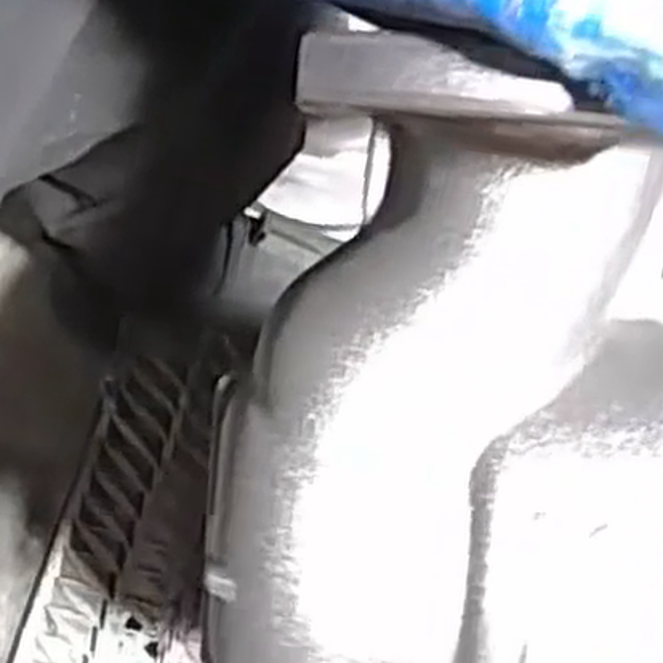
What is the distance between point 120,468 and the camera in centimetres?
47.6

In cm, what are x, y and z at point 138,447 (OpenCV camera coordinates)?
(-8.2, 5.0, 47.8)

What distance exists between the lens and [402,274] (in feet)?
0.955

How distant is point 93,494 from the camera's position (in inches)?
18.57

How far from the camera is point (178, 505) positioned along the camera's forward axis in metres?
0.477

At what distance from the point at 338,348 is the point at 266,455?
3.3 cm

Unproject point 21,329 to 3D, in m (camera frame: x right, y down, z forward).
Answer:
(-0.194, -0.001, 0.707)

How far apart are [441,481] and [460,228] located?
6.6 cm

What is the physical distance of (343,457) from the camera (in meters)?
0.306

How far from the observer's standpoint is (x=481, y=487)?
280 mm

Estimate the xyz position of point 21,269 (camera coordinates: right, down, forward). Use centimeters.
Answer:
(-19.7, -3.9, 71.9)

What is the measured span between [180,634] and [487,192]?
253 mm

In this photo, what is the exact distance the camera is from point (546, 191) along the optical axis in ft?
0.941

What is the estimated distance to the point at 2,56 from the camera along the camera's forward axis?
0.324 metres

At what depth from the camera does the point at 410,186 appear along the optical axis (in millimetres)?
302
